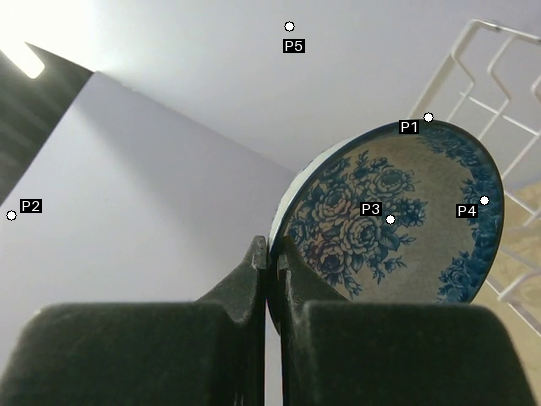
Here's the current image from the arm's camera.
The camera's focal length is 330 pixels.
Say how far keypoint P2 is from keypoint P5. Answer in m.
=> 0.799
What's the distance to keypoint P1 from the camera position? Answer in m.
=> 0.445
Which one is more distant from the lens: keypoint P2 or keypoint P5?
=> keypoint P2
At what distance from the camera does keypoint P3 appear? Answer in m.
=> 0.170
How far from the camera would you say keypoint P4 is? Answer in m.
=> 0.165
